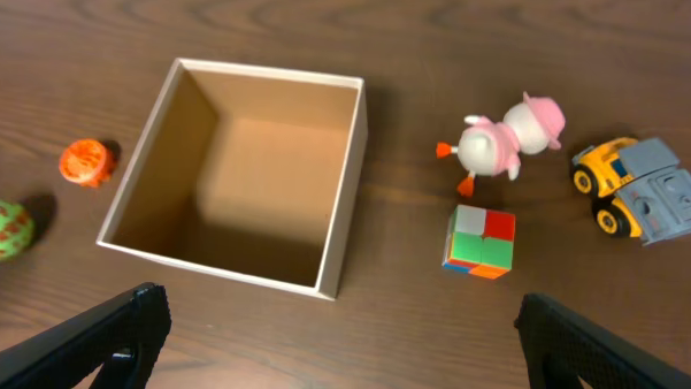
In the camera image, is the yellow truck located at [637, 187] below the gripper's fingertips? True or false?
false
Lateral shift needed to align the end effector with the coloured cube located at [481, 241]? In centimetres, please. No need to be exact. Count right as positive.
12
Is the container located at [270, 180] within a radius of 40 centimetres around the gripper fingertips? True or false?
true
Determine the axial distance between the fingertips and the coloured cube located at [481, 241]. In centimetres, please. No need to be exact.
20
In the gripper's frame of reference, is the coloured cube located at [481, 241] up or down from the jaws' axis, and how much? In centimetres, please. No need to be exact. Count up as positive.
-11
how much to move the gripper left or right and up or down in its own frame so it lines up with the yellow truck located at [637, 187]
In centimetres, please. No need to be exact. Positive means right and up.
(25, -6)
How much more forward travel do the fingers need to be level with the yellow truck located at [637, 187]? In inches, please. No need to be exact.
8
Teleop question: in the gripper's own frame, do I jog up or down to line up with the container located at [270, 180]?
down
